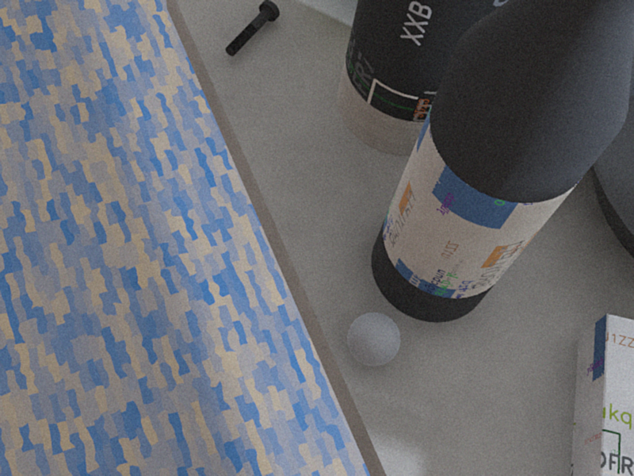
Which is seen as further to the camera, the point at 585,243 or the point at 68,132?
the point at 68,132

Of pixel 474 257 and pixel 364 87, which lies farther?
pixel 364 87

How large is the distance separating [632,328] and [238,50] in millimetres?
313

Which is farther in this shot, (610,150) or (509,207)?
(610,150)

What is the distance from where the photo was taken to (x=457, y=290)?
42.1cm

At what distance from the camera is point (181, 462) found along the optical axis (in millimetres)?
1162

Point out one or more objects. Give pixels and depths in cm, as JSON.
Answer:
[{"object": "bolt", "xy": [264, 16], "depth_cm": 54.4}]

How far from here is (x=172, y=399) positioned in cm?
120.3

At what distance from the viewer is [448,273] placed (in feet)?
1.323

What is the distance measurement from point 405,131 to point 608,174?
0.490ft

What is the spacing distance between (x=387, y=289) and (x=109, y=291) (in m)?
0.901

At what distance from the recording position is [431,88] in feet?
1.482

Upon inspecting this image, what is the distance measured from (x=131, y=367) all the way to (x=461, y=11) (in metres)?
0.959

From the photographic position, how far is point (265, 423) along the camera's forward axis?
1203 millimetres

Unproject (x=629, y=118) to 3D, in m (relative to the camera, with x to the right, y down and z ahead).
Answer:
(0.225, -0.086, 0.550)

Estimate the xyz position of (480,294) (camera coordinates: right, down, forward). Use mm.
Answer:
(94, 33, 439)

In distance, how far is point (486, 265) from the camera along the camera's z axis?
0.392 m

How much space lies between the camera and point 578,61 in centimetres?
27.4
